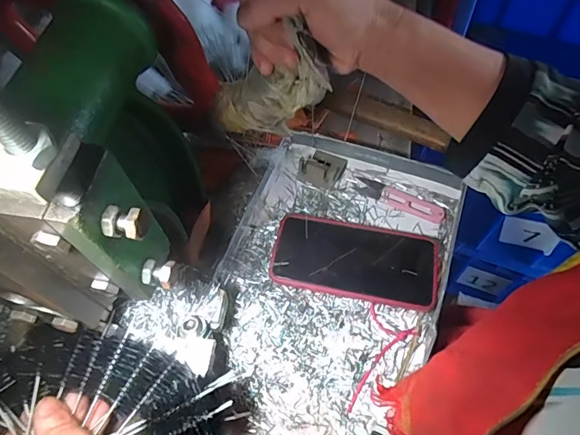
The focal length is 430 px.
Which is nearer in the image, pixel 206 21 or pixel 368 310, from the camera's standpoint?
pixel 368 310

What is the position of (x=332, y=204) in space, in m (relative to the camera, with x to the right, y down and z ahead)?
(0.047, -0.014, 0.475)

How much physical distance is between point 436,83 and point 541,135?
8.4 centimetres

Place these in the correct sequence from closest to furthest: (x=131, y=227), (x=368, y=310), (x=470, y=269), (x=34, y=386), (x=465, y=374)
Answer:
(x=131, y=227) → (x=465, y=374) → (x=34, y=386) → (x=368, y=310) → (x=470, y=269)

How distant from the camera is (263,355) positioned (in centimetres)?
38.8

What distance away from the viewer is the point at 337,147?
0.492 meters

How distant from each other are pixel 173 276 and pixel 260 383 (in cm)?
18.7

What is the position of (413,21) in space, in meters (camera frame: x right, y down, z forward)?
(0.082, -0.129, 0.285)

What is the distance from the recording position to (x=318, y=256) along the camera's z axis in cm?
43.0

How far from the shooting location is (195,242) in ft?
1.332

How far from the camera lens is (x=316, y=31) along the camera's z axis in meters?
0.270

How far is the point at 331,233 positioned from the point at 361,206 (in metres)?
0.057

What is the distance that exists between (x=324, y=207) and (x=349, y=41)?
223 mm

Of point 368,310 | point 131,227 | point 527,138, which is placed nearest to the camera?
point 131,227

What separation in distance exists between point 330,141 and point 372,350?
23.1 cm

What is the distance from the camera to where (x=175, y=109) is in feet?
1.296

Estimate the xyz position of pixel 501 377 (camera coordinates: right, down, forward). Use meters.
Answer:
(0.112, 0.085, 0.228)

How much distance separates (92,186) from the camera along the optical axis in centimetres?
18.3

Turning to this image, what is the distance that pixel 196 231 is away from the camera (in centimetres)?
41.3

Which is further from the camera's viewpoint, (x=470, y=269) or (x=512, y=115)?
(x=470, y=269)

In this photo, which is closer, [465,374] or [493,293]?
[465,374]

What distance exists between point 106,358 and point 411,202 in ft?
1.096

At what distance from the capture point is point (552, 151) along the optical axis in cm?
30.8
